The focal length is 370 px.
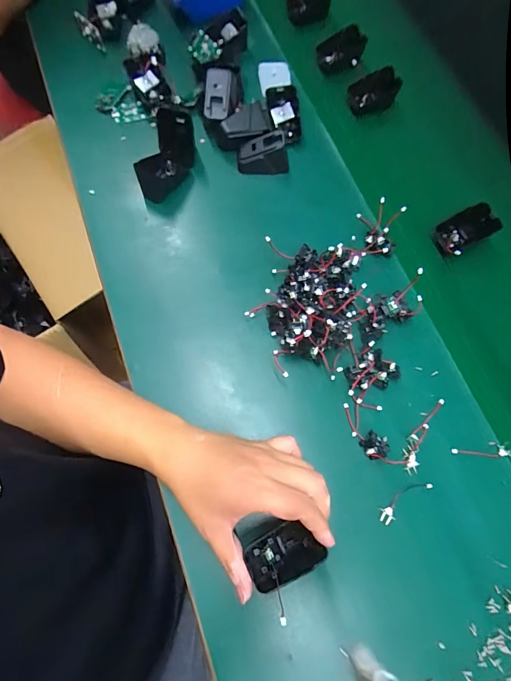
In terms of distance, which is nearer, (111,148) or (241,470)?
(241,470)

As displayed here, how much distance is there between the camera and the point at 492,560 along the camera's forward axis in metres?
0.359

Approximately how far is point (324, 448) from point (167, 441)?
16.4 centimetres

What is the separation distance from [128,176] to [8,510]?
404mm

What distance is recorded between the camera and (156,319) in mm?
424

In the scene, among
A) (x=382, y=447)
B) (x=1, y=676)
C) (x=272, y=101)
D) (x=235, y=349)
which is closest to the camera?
(x=1, y=676)

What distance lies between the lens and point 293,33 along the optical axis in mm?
573

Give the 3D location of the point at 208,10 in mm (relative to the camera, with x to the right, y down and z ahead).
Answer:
(-69, -486, 544)

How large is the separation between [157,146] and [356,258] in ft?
0.963

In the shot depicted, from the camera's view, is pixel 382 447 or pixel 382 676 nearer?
pixel 382 676

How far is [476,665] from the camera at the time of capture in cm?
33.3

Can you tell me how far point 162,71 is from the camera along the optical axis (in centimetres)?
49.7

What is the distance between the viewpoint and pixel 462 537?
14.43 inches

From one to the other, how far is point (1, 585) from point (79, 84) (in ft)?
2.097

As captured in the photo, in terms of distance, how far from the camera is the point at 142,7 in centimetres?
55.3

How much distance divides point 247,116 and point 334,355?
1.078 ft

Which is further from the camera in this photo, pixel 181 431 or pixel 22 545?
pixel 181 431

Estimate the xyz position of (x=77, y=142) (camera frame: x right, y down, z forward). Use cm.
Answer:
(-23.8, -26.4, 49.2)

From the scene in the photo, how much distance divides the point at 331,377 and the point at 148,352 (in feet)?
0.672

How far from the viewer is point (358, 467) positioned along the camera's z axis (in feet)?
1.254

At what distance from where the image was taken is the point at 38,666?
218mm

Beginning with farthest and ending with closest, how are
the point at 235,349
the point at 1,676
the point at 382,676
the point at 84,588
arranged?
the point at 235,349 > the point at 84,588 > the point at 1,676 > the point at 382,676

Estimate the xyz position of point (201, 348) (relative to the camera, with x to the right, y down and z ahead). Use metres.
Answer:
(-0.061, 0.009, 0.420)
